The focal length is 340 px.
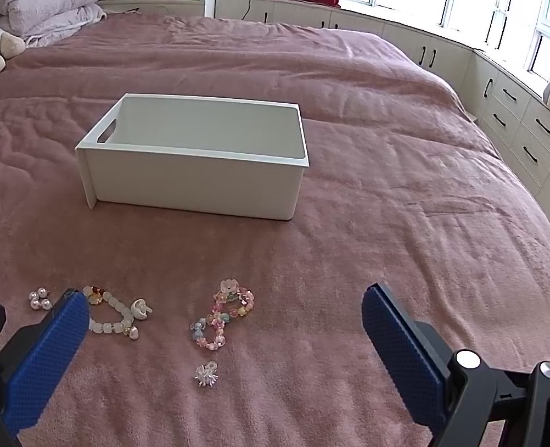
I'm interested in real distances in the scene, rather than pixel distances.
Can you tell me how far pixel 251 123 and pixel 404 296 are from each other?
346 millimetres

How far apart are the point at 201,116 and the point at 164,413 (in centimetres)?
43.3

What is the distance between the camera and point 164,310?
1.083ft

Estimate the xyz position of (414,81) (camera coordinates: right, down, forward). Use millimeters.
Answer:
(416, -394, 858)

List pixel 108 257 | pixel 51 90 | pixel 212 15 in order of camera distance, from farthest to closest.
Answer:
pixel 212 15
pixel 51 90
pixel 108 257

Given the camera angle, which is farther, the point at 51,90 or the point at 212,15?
the point at 212,15

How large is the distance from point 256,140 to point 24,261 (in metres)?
0.396

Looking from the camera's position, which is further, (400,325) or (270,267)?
(270,267)

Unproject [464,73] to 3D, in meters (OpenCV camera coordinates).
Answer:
(1.381, -0.996, 1.948)

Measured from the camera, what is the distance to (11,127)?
0.548 meters

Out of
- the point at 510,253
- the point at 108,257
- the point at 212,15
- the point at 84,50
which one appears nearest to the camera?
the point at 108,257

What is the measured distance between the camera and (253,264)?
39.2 centimetres

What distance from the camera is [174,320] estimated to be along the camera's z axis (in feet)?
1.060

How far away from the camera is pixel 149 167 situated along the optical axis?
1.269 feet

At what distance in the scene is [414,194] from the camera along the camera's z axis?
53.8cm

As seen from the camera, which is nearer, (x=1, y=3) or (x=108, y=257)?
(x=108, y=257)

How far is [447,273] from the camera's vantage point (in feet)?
1.358

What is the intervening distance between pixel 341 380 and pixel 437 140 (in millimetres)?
625

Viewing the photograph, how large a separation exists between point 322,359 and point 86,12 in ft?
5.367

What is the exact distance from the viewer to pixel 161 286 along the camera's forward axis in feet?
1.150

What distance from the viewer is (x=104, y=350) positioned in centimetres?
27.2

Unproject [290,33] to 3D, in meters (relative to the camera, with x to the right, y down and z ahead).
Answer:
(0.083, -0.767, 1.226)

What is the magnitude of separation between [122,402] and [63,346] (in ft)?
0.653
